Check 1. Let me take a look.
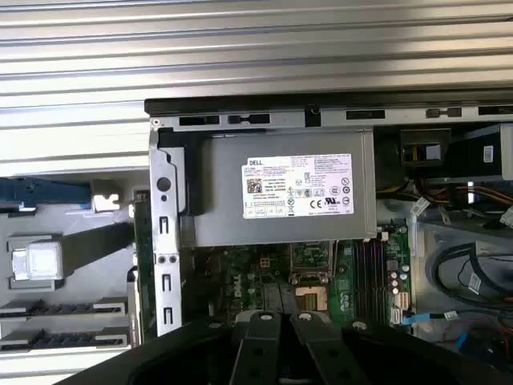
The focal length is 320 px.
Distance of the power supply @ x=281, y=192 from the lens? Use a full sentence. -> Measured from the camera, the power supply @ x=281, y=192 is 0.223 m away.
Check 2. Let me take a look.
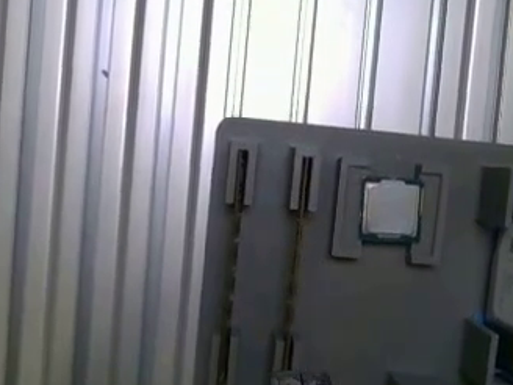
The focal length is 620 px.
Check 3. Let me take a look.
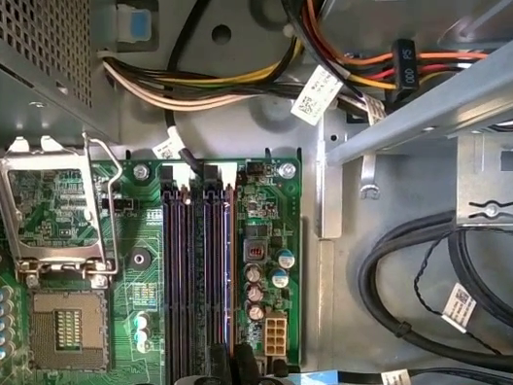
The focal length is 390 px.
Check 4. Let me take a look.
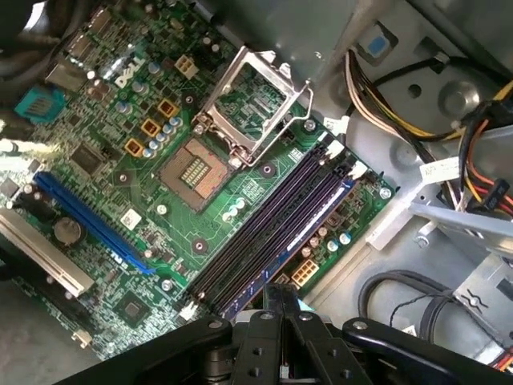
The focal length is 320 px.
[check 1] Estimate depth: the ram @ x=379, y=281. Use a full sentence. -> The ram @ x=379, y=281 lies at roughly 0.363 m from the camera.
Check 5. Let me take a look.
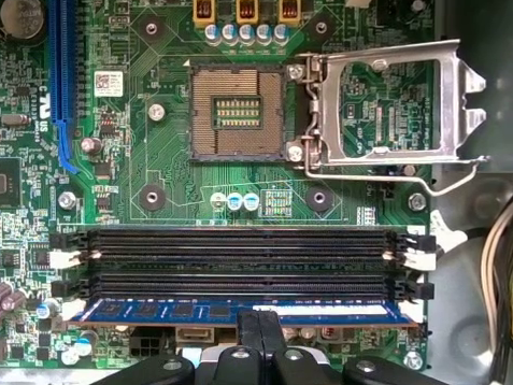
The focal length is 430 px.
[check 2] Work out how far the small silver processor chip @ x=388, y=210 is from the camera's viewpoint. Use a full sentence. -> Looking through the camera, the small silver processor chip @ x=388, y=210 is about 0.355 m away.
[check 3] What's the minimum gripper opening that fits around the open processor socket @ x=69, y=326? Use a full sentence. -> The open processor socket @ x=69, y=326 is approximately 0.041 m in width.
